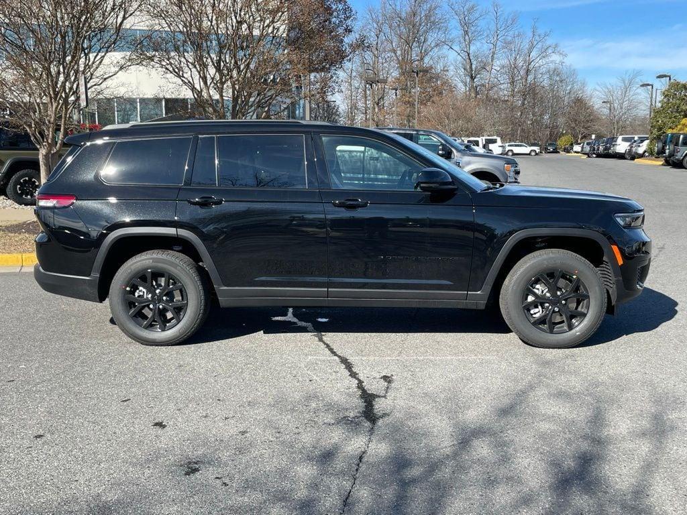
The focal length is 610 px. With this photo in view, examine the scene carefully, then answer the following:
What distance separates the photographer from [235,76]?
50.8 feet

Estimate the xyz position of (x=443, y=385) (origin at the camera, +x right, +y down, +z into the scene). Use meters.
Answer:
(0.70, 0.90, 4.28)

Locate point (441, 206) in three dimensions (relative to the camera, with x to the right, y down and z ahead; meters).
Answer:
(0.78, -0.40, 4.87)

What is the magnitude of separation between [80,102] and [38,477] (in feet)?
31.2

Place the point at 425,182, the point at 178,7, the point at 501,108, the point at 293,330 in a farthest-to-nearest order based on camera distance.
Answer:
the point at 501,108 > the point at 178,7 > the point at 293,330 > the point at 425,182

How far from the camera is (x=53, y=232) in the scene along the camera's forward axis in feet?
16.7

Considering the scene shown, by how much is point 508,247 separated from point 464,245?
1.15 ft

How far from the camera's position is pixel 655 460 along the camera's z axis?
325 centimetres

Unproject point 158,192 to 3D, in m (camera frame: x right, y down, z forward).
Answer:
(-1.51, -0.53, 5.01)

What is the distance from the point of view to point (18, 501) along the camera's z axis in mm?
2924

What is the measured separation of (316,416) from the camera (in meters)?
3.82

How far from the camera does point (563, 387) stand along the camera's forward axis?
13.9ft

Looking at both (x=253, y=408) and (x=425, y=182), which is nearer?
(x=253, y=408)

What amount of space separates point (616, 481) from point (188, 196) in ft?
11.9

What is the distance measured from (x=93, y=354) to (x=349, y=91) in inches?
2088

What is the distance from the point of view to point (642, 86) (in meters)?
52.2

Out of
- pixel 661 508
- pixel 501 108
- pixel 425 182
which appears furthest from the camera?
pixel 501 108

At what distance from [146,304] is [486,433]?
118 inches

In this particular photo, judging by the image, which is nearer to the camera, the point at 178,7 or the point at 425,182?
the point at 425,182

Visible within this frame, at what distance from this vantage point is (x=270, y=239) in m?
4.93

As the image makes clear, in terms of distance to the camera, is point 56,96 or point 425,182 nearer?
point 425,182

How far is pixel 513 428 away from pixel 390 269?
1712 millimetres

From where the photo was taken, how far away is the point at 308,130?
5059 mm
